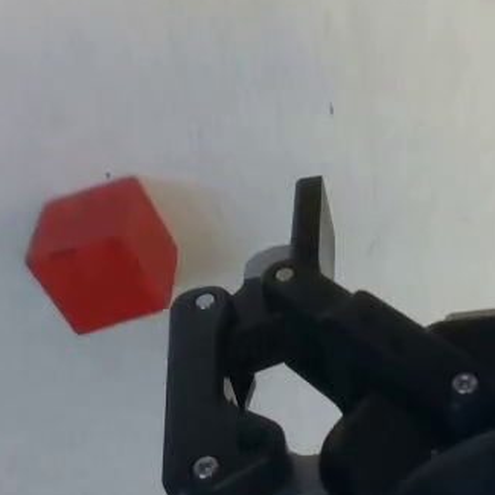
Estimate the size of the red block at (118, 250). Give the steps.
Actual size ≈ 7.0 cm
Edges: (37, 276), (170, 235)
Size in the image = √((170 − 37)² + (276 − 235)²) = 139 px
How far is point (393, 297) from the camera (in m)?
0.51
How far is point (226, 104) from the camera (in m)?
0.43
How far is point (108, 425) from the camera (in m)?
0.56
